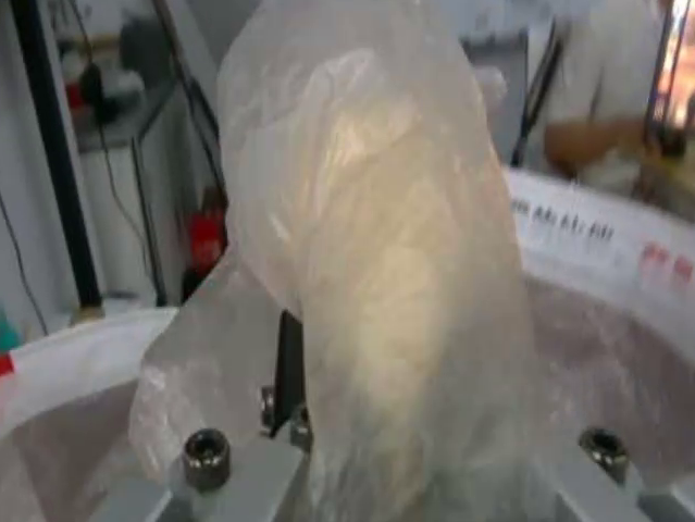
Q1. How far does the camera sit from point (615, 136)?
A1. Roughly 153.3 cm

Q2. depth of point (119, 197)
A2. Roughly 168.4 cm

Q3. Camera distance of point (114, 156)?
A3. Roughly 164.7 cm

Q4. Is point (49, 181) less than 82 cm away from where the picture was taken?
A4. No

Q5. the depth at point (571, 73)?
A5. Roughly 169.1 cm

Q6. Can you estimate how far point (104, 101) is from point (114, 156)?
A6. Roughly 19.2 cm

